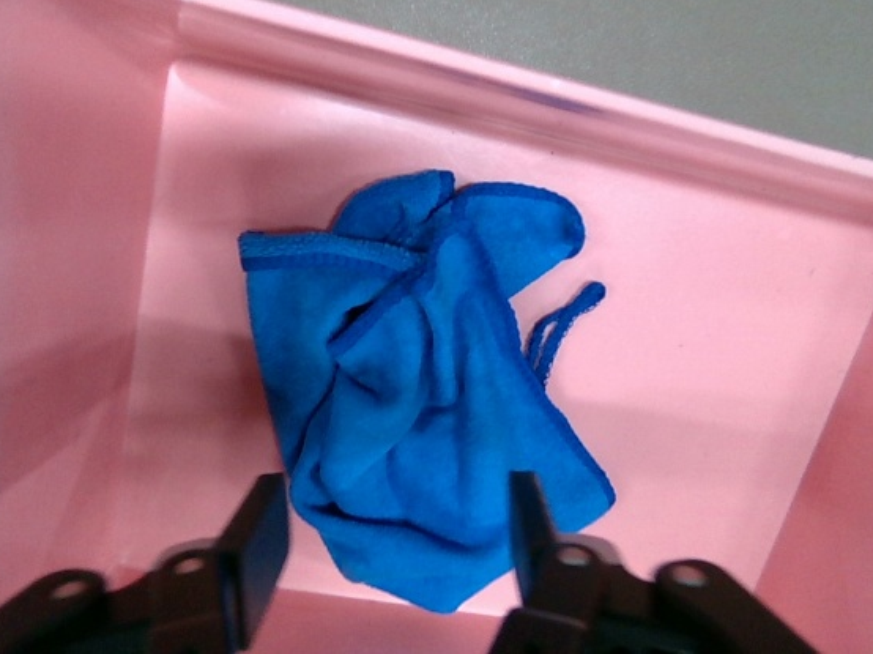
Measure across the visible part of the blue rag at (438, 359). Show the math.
Real size ≈ 16.5 cm
Opposite edges: (397, 177), (489, 581)
Size in pixels = √((489 − 397)² + (581 − 177)²) = 414 px
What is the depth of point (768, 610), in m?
0.097
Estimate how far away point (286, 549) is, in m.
0.156
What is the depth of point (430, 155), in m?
0.227
